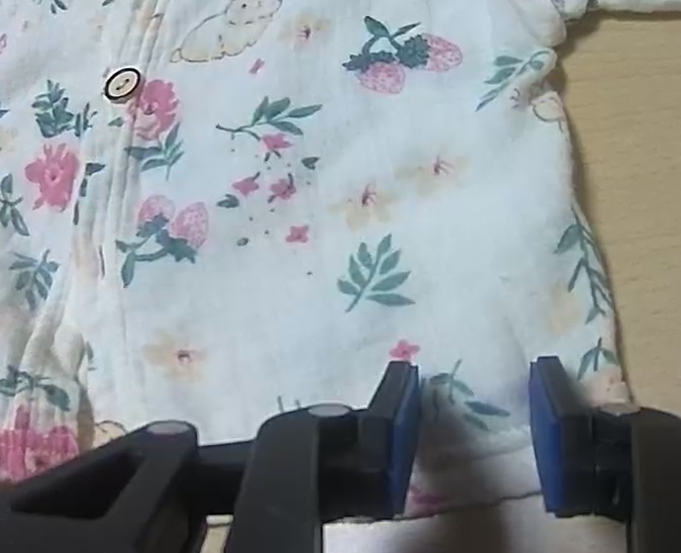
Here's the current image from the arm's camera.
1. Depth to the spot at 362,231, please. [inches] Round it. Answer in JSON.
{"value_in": 8}
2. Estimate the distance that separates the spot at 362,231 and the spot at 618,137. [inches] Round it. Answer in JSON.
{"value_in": 3}
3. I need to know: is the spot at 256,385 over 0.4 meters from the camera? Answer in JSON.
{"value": false}
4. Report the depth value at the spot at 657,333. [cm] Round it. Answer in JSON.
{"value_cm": 17}
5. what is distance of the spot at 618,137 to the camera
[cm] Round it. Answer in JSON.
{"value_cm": 19}
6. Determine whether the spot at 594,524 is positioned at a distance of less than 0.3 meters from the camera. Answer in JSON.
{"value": true}
